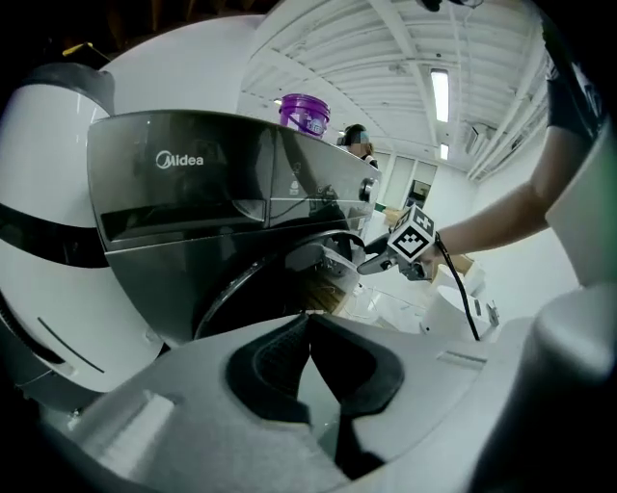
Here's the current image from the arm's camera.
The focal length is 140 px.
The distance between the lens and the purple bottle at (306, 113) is 33 centimetres.
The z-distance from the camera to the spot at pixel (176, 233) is 12 centimetres.
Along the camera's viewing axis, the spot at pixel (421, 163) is 383 centimetres out.
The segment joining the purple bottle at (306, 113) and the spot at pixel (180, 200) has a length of 42 centimetres.
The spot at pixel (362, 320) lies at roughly 121 centimetres from the camera.
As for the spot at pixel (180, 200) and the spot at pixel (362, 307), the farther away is the spot at pixel (362, 307).
